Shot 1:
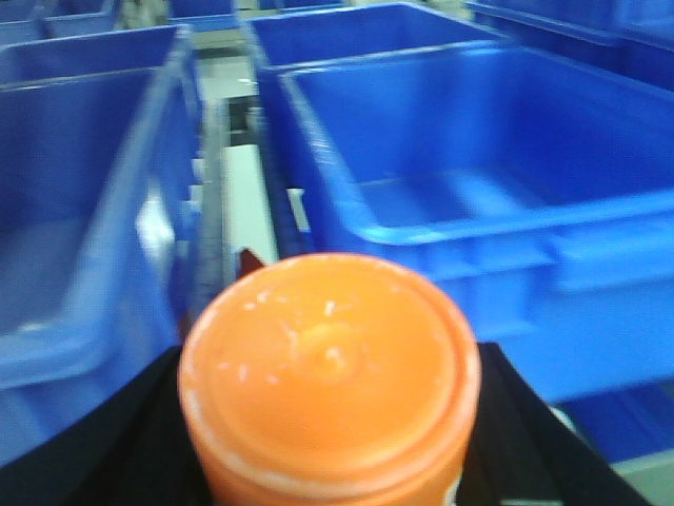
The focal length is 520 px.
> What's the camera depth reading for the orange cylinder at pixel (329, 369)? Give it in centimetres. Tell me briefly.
It's roughly 8.3 cm from the lens.
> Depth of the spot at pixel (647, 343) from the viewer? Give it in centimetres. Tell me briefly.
That's 34.4 cm.
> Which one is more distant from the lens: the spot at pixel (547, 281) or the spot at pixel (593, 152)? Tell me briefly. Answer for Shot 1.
It's the spot at pixel (593, 152).
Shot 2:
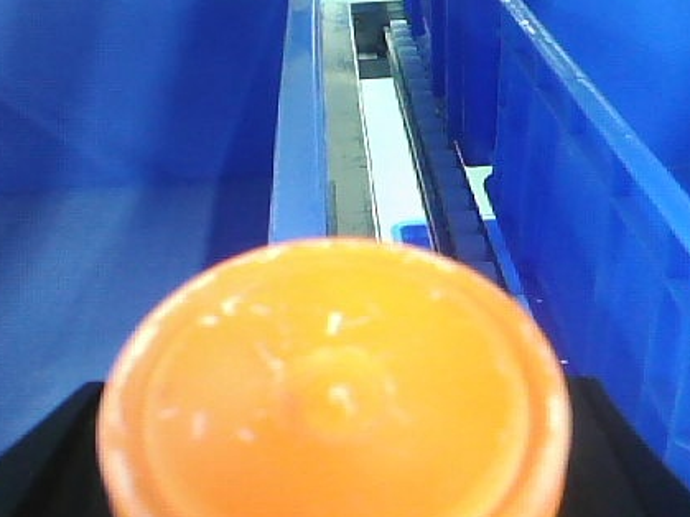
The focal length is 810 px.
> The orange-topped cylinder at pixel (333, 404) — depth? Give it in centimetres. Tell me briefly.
I'd estimate 8.3 cm.
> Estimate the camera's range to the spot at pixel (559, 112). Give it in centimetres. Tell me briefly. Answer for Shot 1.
Approximately 59.2 cm.
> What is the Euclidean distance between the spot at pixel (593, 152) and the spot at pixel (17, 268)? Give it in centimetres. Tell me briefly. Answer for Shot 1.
~62.3 cm
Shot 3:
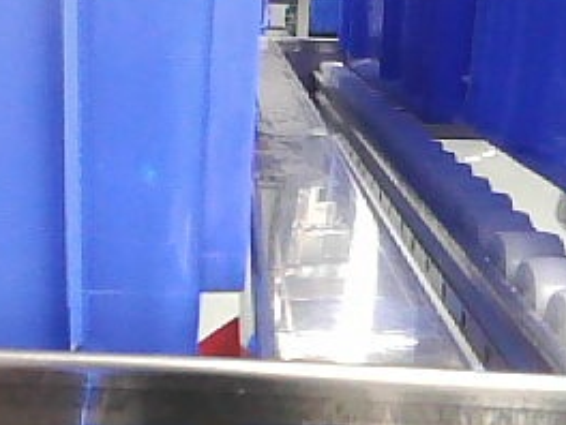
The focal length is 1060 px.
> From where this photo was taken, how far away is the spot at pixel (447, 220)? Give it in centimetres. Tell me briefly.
Somewhere near 36.8 cm.
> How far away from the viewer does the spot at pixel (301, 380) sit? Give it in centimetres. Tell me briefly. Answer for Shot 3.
It's 19.3 cm away.
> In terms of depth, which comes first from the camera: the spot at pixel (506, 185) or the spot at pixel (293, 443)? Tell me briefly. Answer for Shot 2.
The spot at pixel (293, 443), I think.
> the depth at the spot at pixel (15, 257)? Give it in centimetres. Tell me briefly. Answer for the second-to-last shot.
Looks like 56.1 cm.
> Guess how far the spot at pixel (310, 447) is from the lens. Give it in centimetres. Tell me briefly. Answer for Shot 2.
Somewhere near 8.0 cm.
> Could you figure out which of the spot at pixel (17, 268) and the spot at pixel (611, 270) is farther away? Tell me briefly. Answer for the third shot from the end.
The spot at pixel (17, 268) lies farther out.
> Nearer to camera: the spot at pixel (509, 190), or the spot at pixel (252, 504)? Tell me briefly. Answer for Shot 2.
The spot at pixel (252, 504) is nearer.
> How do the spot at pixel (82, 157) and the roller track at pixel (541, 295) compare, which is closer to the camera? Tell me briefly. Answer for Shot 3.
The spot at pixel (82, 157) sits closer.
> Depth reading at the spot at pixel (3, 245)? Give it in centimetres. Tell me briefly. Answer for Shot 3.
Close to 21.3 cm.
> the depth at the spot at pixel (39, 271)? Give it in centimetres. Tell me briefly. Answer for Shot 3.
21.6 cm, roughly.
